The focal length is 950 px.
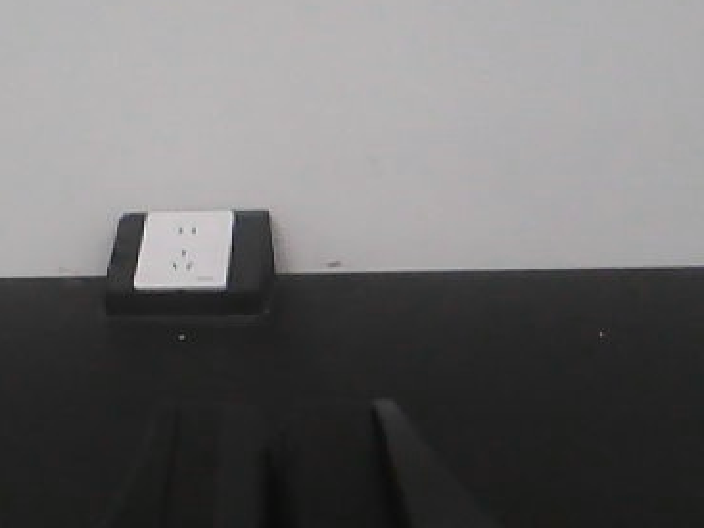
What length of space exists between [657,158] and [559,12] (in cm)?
15.4

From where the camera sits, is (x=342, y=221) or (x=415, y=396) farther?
(x=342, y=221)

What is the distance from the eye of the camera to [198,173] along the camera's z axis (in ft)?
2.831

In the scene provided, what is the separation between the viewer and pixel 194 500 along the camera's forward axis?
0.097m

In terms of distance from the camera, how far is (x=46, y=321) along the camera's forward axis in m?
0.825

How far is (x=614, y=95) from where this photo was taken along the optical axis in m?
0.811

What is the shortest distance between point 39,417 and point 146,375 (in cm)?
8.9

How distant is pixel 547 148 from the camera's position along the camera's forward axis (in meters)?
0.834

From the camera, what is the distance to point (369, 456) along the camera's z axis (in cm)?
10.9

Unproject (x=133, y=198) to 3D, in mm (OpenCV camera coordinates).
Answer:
(-206, -61, 877)

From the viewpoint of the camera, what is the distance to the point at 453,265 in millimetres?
883

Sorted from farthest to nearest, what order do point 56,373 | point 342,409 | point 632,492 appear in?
point 56,373 > point 342,409 > point 632,492

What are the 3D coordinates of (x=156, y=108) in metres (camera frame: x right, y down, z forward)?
(-0.176, -0.140, 0.839)

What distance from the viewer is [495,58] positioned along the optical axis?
0.804 meters

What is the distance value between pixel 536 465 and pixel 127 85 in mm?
481

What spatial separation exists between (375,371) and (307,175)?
22.0cm

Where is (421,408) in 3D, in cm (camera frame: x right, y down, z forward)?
(4.8, 10.1, 67.4)

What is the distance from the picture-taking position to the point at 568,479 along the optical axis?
0.594m

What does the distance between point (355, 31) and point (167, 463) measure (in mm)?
731

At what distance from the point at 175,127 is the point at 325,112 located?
0.138 m

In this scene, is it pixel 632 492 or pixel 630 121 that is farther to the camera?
pixel 630 121

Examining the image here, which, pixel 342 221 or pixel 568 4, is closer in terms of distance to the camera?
pixel 568 4

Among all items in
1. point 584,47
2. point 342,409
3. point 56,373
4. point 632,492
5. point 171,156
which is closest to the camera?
point 632,492
